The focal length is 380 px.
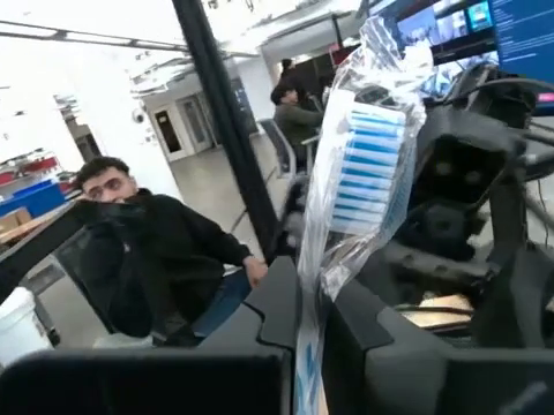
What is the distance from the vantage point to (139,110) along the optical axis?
161.94 inches

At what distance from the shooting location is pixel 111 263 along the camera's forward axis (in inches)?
46.36

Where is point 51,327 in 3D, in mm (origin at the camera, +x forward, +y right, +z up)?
(2887, -1783, -952)

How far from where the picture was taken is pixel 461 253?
0.236 metres

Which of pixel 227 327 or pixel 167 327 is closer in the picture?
pixel 227 327

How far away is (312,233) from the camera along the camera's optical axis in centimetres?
9.0

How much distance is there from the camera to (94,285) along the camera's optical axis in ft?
3.931

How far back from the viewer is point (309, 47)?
476.2cm

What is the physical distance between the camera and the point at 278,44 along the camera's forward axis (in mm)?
4831

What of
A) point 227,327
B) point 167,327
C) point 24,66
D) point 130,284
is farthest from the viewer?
point 24,66

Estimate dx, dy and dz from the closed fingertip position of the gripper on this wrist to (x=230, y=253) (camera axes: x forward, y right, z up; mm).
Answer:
(1444, -203, -170)

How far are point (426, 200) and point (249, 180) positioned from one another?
370 mm

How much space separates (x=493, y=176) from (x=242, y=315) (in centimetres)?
20.9

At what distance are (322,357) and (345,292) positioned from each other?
1.8cm

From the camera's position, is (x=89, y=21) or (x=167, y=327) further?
(x=89, y=21)

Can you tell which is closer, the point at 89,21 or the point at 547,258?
the point at 547,258

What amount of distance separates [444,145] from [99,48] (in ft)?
14.267

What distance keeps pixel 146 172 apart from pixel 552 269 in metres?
4.290

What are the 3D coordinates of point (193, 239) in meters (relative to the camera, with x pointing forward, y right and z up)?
(1.476, -0.332, -0.126)

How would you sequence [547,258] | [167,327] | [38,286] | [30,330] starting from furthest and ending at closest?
[38,286] → [30,330] → [167,327] → [547,258]

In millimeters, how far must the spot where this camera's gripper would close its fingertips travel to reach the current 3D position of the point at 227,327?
47

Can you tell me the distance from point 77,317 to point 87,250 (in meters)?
2.399

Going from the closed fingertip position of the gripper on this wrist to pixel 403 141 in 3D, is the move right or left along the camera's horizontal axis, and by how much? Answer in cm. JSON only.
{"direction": "right", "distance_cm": 2.1}

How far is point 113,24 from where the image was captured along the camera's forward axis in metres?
3.661

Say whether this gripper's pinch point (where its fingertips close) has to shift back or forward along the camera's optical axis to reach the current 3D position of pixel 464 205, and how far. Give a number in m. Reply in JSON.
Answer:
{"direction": "forward", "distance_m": 0.127}

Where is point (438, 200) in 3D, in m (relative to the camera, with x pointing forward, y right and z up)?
(0.238, 0.101, 0.005)

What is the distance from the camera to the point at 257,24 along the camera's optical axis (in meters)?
4.767
